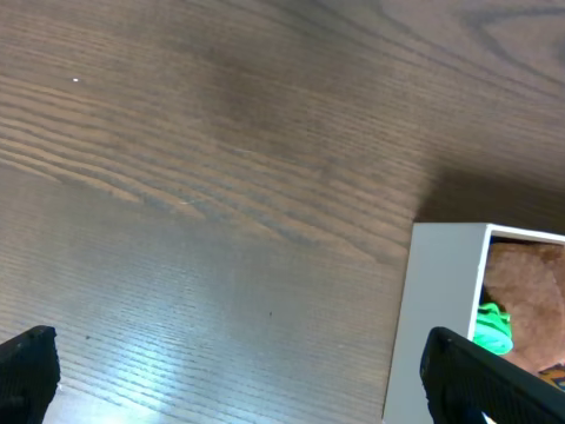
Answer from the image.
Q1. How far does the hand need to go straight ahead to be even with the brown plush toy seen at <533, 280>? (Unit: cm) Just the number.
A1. 15.7

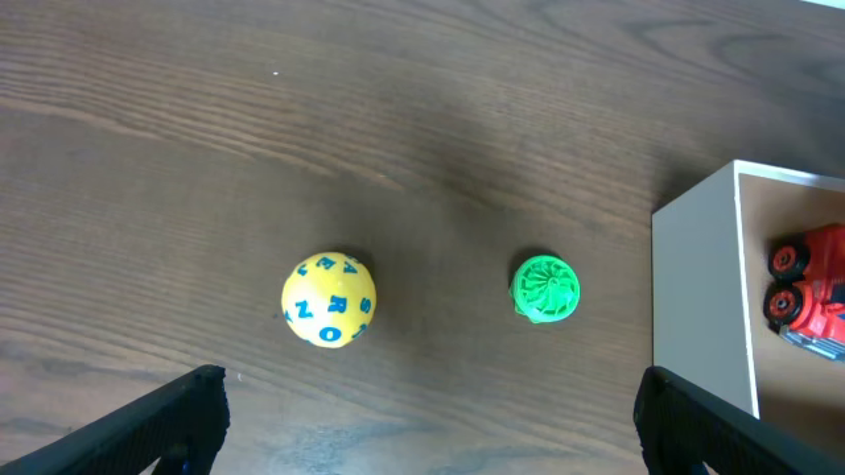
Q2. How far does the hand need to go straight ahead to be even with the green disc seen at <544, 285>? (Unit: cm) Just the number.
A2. 20.7

